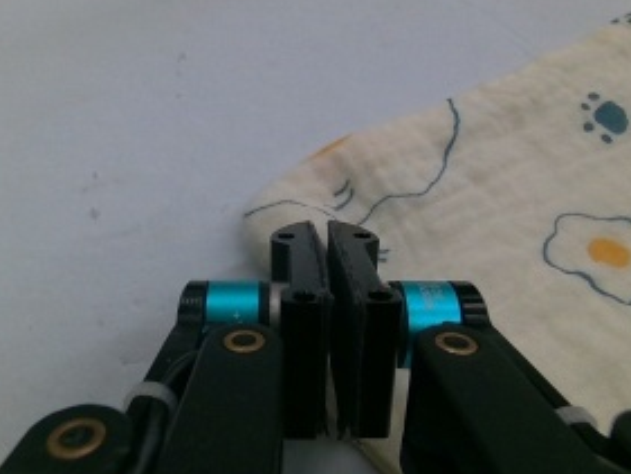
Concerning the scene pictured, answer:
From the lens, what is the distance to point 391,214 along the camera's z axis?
0.130 meters

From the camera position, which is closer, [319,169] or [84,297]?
[84,297]

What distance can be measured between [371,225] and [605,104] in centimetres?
9.2

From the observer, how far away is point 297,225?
0.100m

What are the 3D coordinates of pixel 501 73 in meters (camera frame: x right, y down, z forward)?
(0.060, -0.053, 0.164)

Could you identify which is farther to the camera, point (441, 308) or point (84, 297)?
point (84, 297)

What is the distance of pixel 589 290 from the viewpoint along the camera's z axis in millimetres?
124

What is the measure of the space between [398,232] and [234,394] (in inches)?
3.07

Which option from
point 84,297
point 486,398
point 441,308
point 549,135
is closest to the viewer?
point 486,398

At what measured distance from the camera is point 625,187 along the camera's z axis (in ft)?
0.472

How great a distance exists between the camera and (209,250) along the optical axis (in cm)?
11.8

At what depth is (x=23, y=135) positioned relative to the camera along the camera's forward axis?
0.130 metres

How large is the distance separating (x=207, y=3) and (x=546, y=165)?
12.3 centimetres

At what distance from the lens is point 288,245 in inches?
3.63

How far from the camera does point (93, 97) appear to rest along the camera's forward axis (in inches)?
5.51

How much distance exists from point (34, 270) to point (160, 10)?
103mm

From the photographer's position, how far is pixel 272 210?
0.122 metres

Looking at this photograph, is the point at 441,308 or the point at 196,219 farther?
the point at 196,219

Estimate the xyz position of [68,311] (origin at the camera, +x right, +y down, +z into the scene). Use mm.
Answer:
(-56, 17, 105)

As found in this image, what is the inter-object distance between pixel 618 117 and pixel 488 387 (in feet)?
0.433

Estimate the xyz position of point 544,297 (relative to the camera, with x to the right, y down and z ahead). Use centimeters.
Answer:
(5.5, 1.5, 12.2)

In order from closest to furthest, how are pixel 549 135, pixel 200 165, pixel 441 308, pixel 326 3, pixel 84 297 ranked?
pixel 441 308
pixel 84 297
pixel 200 165
pixel 549 135
pixel 326 3

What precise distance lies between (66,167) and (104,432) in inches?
3.71
